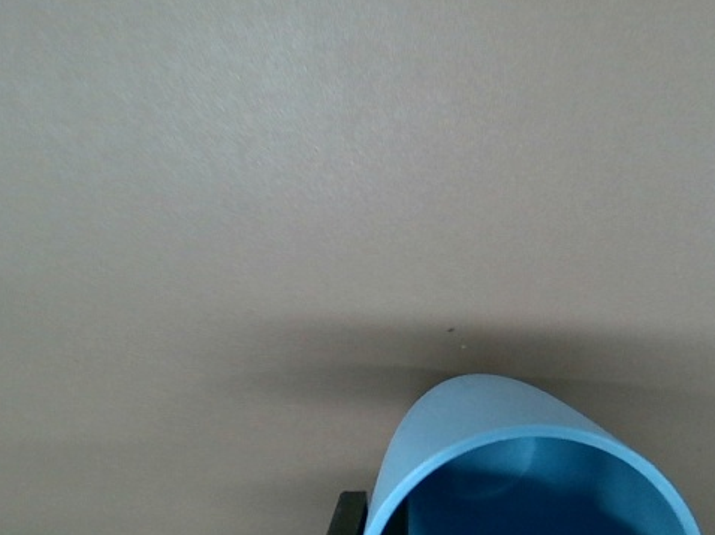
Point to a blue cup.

[537, 534]

